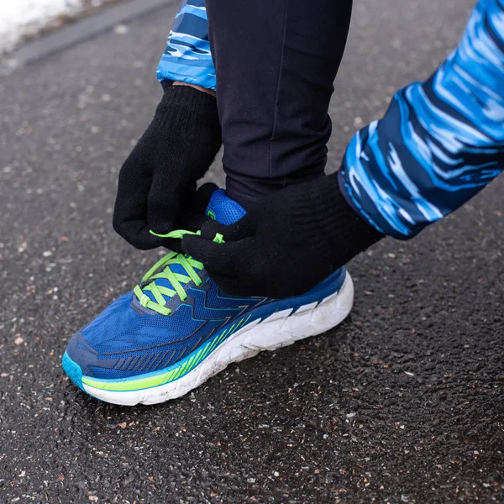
Prompt: What's the 3D distance the blue mesh upper located at (x=178, y=331) to the blue running shoe located at (x=191, y=328) in cm? Reply in plain English.
Response: approx 1.3 centimeters

Prompt: Need the closer of the black glove located at (x=285, y=241) and the blue mesh upper located at (x=178, y=331) to the camera. Reply in plain English.
Response: the black glove

Prompt: distance from camera to the blue running shoe in cm? Reply in plain English.
Response: It's 88.2 centimeters away.

Prompt: what depth is the shoe outsole at
(Unit: cm) Reply in plain English.
Response: Estimated at 91.1 centimeters.

